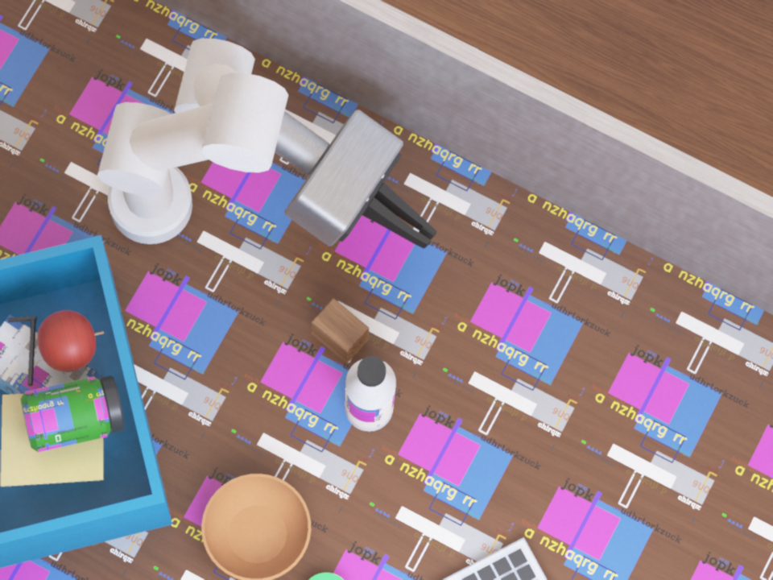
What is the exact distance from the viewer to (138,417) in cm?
246.1

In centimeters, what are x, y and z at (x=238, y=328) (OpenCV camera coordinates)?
(-16.4, 4.3, 261.6)

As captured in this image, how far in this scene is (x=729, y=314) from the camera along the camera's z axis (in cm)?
263.5

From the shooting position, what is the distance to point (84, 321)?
2.481m

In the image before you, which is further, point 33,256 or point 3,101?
point 3,101

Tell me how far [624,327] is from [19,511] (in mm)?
697

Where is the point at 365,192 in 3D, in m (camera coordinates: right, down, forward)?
(-0.022, -0.105, 2.518)

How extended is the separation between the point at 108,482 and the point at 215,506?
0.124m

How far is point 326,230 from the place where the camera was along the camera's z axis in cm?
251.5

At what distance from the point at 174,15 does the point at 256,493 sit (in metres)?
0.575

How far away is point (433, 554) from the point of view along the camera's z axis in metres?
2.548

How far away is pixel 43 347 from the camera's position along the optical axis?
97.25 inches

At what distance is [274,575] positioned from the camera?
249.5 cm

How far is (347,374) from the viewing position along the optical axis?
248.5cm

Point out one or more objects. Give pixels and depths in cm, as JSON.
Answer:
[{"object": "block", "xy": [340, 330], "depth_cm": 256.5}, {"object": "hex key", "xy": [31, 343], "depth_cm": 251.0}]

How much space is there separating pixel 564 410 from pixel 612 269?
0.568 feet
